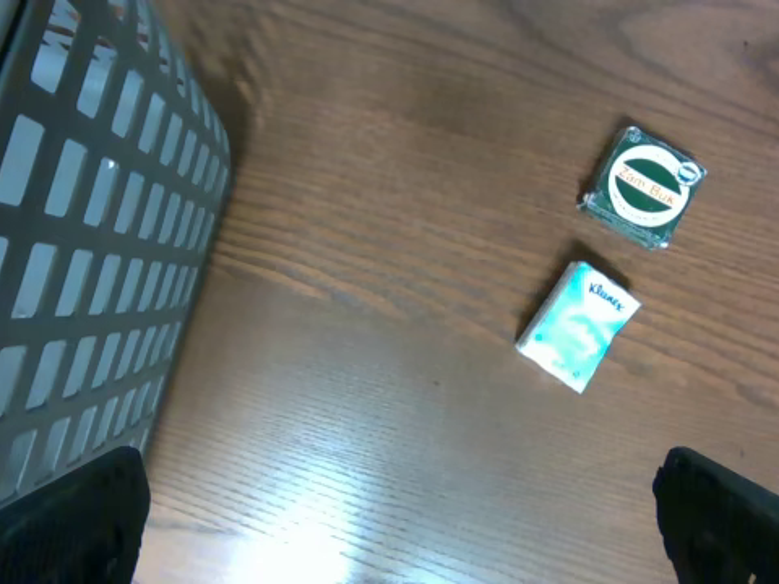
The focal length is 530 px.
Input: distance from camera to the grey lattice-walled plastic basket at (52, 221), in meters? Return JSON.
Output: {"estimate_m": 0.181}
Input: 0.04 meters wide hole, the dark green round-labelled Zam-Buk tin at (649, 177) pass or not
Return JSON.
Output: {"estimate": false}
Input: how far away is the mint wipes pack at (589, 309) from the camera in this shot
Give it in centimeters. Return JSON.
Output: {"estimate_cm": 34.8}
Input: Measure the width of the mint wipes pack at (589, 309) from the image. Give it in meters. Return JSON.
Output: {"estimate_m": 0.049}
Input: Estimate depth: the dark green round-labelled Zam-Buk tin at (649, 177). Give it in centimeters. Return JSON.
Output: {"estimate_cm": 35.8}
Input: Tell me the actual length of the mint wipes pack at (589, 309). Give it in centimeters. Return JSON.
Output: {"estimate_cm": 7.2}
